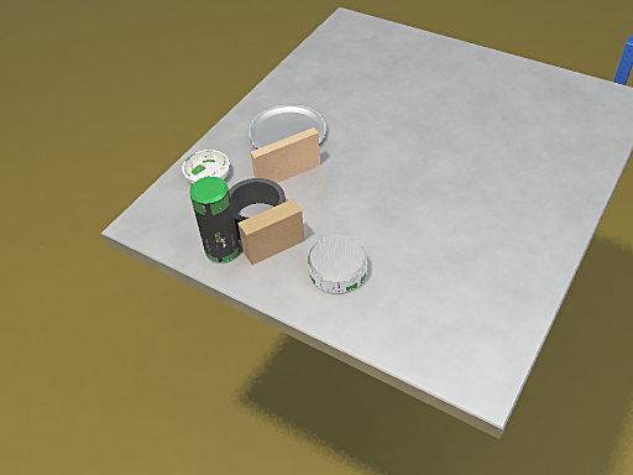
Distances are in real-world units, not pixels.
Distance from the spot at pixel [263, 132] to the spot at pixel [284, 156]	133 mm
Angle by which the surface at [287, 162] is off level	90 deg
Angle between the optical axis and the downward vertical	42 deg
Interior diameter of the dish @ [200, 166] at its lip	72 mm
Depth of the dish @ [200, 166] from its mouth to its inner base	19 mm
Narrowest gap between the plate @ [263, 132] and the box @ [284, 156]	17 mm
